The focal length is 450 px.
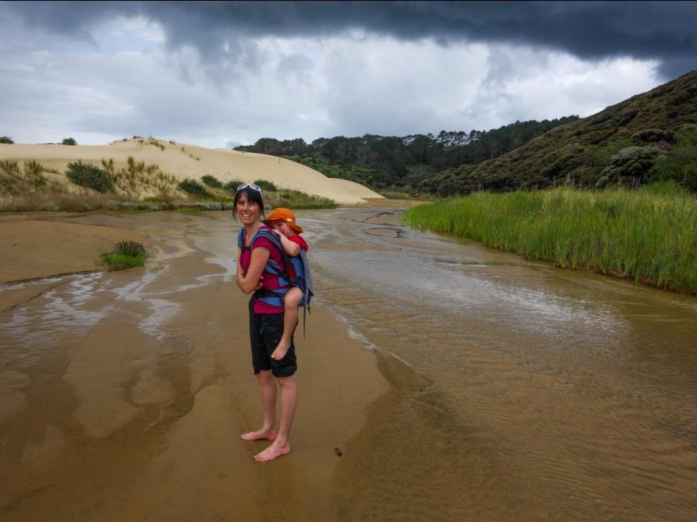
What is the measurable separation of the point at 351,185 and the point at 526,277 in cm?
5124

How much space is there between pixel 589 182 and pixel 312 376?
73.1 ft

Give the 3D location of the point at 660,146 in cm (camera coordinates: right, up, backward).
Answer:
(1336, 492, -1988)

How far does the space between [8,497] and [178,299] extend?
4029 mm

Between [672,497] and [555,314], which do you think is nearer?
[672,497]

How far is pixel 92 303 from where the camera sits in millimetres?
5669

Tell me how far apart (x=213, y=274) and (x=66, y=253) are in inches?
124

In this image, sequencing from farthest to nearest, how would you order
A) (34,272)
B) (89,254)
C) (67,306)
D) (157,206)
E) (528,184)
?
1. (528,184)
2. (157,206)
3. (89,254)
4. (34,272)
5. (67,306)

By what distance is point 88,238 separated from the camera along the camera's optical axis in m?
10.2

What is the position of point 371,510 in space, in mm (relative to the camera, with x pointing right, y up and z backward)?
(117, -1303, -2356)

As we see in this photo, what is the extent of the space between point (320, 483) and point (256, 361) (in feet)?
2.64

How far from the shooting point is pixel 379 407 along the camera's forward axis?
3.46m

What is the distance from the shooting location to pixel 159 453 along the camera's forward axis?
8.82 ft

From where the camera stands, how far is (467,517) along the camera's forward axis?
2334mm

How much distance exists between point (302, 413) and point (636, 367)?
331 cm

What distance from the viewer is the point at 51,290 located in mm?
6132

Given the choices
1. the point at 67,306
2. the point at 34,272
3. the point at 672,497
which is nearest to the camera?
the point at 672,497

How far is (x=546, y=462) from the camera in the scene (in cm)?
284

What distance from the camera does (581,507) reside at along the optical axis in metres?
2.47

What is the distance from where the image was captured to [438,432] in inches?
124

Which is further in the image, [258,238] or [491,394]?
[491,394]

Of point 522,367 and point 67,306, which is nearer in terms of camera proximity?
point 522,367

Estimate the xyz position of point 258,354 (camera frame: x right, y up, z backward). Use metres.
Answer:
(-0.56, -0.59, -2.81)
